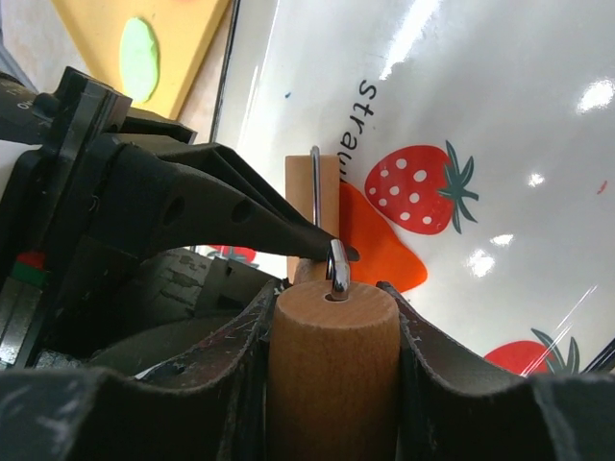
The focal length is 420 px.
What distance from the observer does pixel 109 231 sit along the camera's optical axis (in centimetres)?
9.4

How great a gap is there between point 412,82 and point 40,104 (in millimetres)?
158

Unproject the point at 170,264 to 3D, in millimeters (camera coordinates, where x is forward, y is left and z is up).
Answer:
(166, 52, -13)

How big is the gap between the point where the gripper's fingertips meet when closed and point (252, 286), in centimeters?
4.6

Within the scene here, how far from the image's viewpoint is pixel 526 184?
0.17 m

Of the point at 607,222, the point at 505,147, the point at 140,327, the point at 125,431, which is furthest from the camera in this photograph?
the point at 505,147

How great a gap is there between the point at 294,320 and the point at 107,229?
0.147 feet

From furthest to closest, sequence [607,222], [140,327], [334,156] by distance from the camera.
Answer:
1. [334,156]
2. [607,222]
3. [140,327]

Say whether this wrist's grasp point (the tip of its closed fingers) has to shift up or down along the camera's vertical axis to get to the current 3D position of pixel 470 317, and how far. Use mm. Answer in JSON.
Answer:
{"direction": "down", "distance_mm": 23}

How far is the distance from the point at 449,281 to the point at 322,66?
13.9 cm

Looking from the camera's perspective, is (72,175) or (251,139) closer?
(72,175)

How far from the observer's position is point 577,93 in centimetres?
15.2

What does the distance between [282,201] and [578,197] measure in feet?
0.40

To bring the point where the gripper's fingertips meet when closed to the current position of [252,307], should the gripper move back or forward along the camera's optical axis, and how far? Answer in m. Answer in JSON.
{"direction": "back", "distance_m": 0.034}

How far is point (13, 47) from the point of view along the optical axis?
602 millimetres

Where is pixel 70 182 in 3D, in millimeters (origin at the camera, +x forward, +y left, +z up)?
(94, 50, 10)

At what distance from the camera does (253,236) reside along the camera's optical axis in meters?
0.14

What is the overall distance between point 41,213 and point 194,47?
25.7 cm

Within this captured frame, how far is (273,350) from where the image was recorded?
0.316 ft

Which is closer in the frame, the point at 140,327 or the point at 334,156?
the point at 140,327

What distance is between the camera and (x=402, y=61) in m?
0.20

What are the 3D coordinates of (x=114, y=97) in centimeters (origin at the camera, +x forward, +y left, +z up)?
(9.3, 4.1, 2.8)

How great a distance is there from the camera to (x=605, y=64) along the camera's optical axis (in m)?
0.14

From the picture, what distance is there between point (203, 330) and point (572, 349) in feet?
0.52

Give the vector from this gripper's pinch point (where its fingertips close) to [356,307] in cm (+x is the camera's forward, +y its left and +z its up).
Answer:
(-5.0, -0.1, 0.3)

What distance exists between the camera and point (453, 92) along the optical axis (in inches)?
7.36

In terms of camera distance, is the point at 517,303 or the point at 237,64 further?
the point at 237,64
